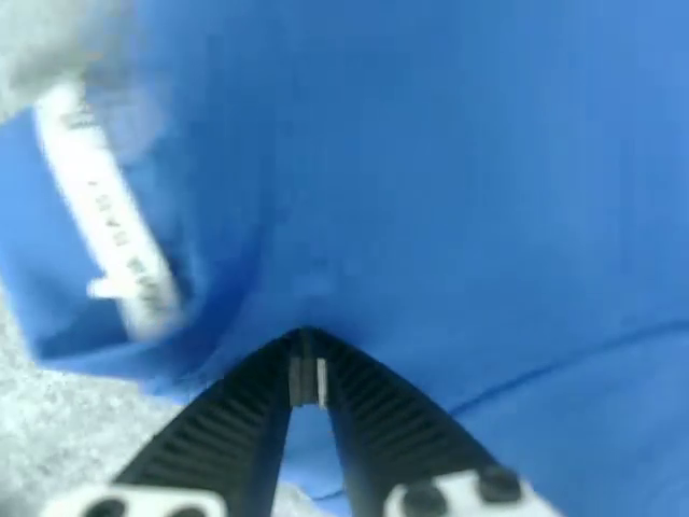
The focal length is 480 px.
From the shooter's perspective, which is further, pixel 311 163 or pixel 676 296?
pixel 676 296

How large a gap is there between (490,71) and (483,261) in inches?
1.88

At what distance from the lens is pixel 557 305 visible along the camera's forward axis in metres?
0.138

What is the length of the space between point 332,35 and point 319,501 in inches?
5.34

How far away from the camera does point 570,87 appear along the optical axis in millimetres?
114

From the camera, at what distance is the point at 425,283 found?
0.132 meters

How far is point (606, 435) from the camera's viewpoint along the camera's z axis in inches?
6.20

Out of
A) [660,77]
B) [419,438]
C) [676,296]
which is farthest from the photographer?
[676,296]

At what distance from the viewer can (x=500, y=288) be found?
5.29 inches

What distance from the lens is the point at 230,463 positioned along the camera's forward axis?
85mm

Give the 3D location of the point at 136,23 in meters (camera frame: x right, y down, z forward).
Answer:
(-0.045, -0.052, 0.107)

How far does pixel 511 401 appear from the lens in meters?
0.151

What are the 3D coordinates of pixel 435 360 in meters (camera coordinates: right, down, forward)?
(0.027, 0.029, 0.142)

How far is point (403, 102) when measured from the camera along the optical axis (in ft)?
0.366

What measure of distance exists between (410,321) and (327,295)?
2.5 cm

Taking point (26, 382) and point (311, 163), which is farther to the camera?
point (26, 382)

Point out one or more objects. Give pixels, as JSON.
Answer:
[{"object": "blurred white strip", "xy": [117, 242]}]
